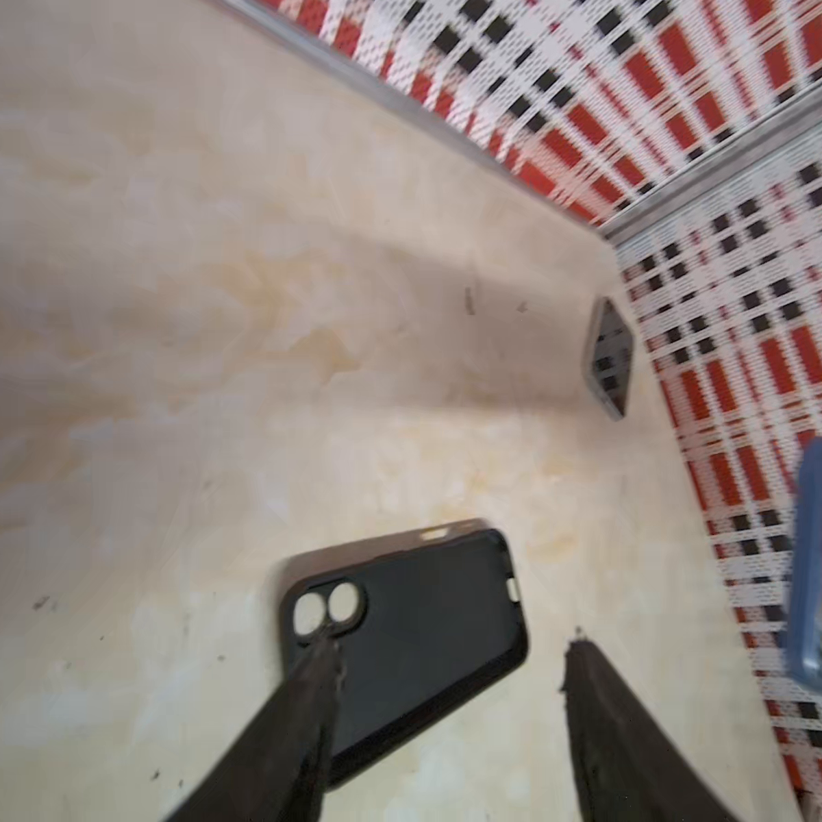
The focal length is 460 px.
[INFO] the black case @ 435,638 separation from fingertips: 15.7 cm
